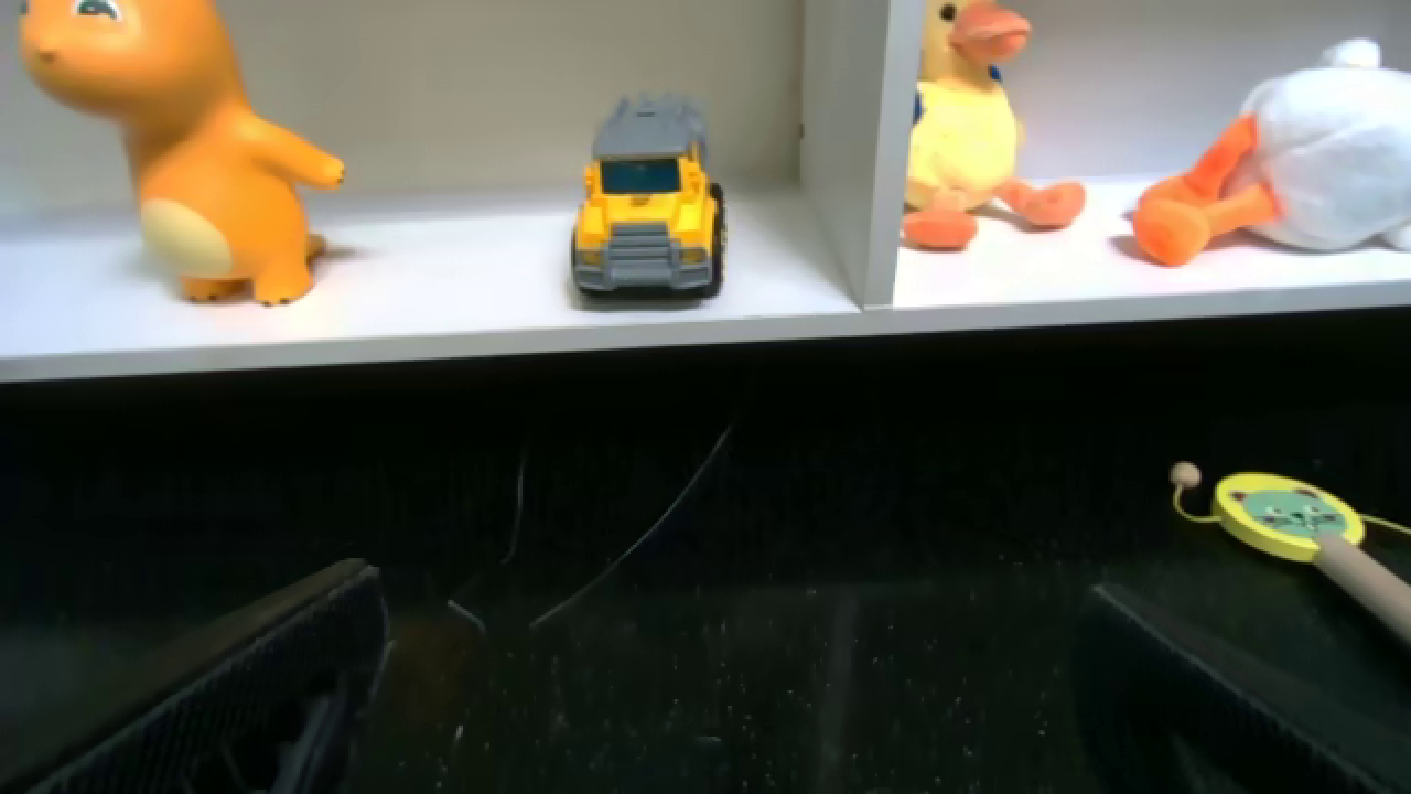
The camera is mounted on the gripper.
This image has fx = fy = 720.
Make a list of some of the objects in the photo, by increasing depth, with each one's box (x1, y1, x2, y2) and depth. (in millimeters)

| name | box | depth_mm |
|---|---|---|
| yellow toy truck | [571, 97, 728, 298] | 275 |
| white plush toy | [1133, 40, 1411, 265] | 290 |
| orange dinosaur toy | [20, 0, 344, 304] | 296 |
| white shelf | [888, 181, 1411, 333] | 308 |
| yellow duck plush toy | [902, 0, 1087, 249] | 337 |
| white shelf | [0, 190, 860, 382] | 340 |

